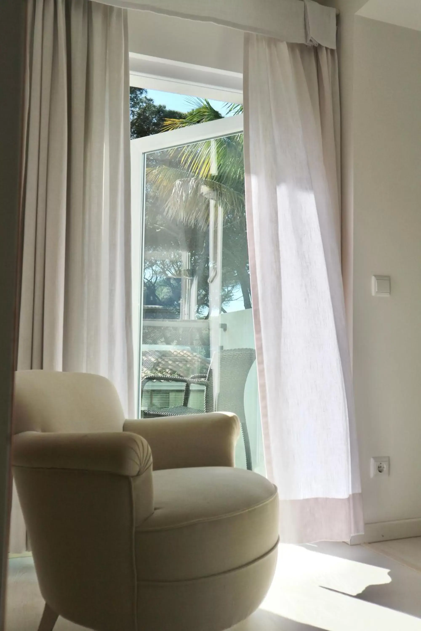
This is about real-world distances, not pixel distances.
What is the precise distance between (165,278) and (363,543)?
1.67m

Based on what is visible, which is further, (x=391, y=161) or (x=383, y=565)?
(x=391, y=161)

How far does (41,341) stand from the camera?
2.27 meters

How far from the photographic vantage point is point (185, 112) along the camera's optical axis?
3.01 metres

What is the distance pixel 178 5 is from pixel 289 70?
2.01ft

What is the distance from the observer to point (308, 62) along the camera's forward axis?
2.76 metres

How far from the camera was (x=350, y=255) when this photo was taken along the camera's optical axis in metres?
2.68

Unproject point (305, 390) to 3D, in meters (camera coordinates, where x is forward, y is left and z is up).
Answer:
(2.52, -0.46, -0.36)

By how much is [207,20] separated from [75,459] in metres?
2.17

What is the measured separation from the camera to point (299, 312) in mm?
2564

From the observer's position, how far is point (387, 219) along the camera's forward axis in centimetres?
276

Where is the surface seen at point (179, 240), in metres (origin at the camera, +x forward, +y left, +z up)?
(2.90, 0.17, 0.41)

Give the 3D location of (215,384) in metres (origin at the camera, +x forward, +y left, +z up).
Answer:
(2.89, -0.03, -0.38)

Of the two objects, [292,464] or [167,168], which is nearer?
[292,464]

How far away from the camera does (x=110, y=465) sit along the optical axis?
1330 mm

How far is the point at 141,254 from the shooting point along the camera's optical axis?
9.32ft

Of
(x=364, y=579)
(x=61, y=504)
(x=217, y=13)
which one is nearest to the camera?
(x=61, y=504)

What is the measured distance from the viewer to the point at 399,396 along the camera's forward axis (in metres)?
2.74

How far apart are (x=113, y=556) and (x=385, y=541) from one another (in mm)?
1751

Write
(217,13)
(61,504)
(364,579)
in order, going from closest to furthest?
(61,504)
(364,579)
(217,13)

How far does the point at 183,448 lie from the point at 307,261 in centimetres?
112

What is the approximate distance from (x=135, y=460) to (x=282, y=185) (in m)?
1.71
